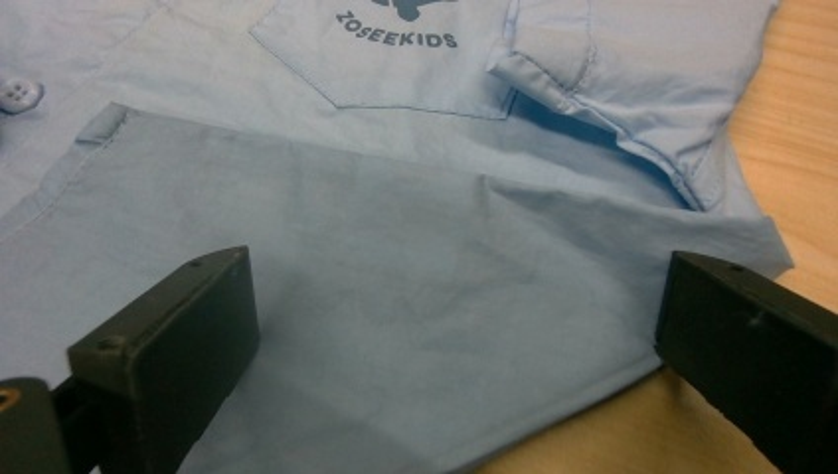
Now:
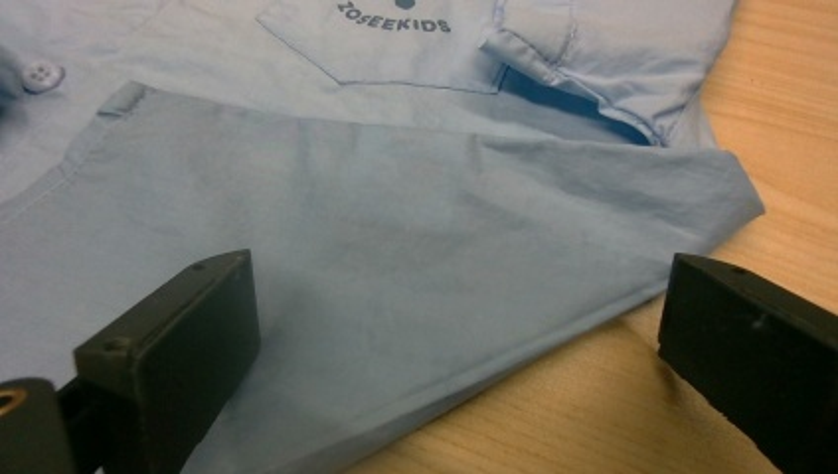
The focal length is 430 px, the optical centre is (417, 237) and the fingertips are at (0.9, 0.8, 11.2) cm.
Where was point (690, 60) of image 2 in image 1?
[719, 89]
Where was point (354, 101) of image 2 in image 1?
[353, 127]
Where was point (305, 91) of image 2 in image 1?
[300, 115]
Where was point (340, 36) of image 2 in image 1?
[339, 52]
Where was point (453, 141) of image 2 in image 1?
[460, 182]
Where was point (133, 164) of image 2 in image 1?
[114, 198]
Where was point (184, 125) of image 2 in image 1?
[169, 153]
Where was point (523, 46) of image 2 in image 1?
[536, 71]
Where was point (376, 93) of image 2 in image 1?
[376, 119]
